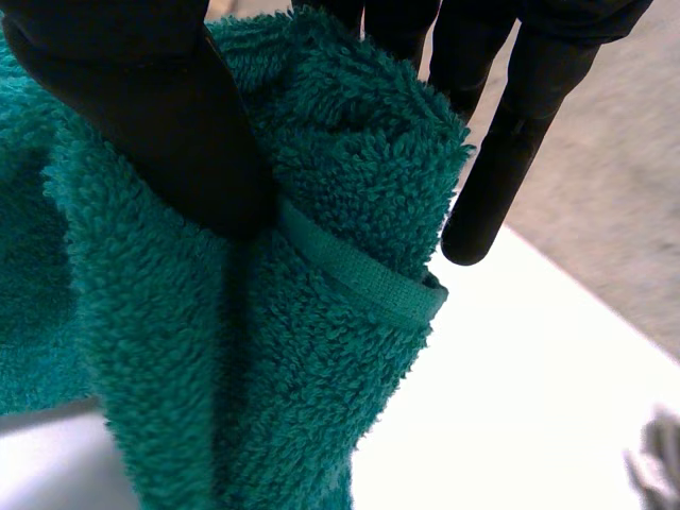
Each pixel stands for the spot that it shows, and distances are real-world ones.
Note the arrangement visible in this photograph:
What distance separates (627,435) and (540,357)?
0.083 metres

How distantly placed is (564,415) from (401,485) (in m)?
0.176

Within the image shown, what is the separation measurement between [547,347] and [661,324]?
307 mm

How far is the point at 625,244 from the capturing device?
0.558 m

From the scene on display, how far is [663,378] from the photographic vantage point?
471 mm

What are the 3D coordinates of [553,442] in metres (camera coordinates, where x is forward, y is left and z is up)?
(0.271, -0.142, -0.125)

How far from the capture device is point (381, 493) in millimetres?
184

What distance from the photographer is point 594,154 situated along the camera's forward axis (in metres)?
0.553

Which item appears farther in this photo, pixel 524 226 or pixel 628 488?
pixel 524 226

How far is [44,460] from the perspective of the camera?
139 millimetres

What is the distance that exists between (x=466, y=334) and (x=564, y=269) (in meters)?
0.367

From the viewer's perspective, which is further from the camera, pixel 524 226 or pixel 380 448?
pixel 524 226

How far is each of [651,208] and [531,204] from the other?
0.469 feet

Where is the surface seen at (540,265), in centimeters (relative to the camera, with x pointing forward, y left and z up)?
(56.7, -27.7, -1.8)

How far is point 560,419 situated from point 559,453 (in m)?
0.036

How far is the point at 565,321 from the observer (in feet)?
1.482

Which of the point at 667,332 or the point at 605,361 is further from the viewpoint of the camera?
the point at 667,332

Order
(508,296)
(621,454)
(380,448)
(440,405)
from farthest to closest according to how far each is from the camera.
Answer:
(508,296)
(621,454)
(440,405)
(380,448)

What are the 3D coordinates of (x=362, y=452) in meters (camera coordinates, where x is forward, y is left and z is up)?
(0.195, -0.012, -0.094)

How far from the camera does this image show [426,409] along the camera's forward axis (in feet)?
0.775

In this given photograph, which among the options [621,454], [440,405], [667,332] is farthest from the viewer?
[667,332]

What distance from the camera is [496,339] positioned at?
33.8 centimetres

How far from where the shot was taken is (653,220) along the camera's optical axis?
535mm
